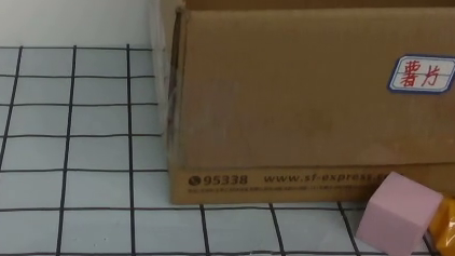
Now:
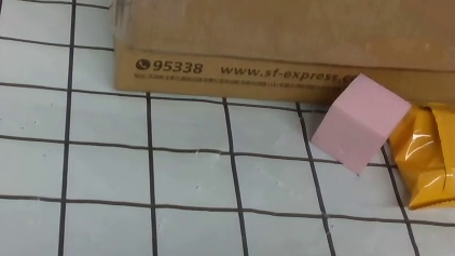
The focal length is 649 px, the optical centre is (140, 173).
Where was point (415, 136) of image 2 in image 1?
[452, 224]
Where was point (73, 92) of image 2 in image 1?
[136, 210]
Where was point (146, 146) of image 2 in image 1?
[203, 252]
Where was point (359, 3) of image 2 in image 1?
[378, 112]
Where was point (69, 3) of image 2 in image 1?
[126, 135]
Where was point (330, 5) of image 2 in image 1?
[352, 116]
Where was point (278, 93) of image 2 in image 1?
[319, 195]
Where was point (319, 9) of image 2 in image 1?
[343, 120]
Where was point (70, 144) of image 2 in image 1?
[136, 255]
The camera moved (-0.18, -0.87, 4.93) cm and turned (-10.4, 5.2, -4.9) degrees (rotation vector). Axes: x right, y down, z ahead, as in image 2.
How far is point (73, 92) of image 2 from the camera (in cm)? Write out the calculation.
Same point in image 1: (136, 210)
Lens distortion: small
Corrected for the turn = (136, 210) rotated by (10.4, -5.2, 4.9) degrees = (78, 89)
Parallax in x = 78 - 73 = 5 px, too small to triangulate
Estimated depth ≈ 39.6 cm
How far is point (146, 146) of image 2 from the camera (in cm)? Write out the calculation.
Same point in image 1: (203, 252)
Lens distortion: small
Corrected for the turn = (203, 252) rotated by (10.4, -5.2, 4.9) degrees = (142, 136)
Parallax in y = 136 - 146 = -10 px
Pixels from centre = 136 - 173 = -37 px
Depth = (focal length × move down - pixels from centre × move ahead) / parallax = (649 × (-0.87) - (-37) × 4.93) / (-10) = (-564.63 - (-182.41)) / (-10) = -382.22 / (-10) = 38.2 cm
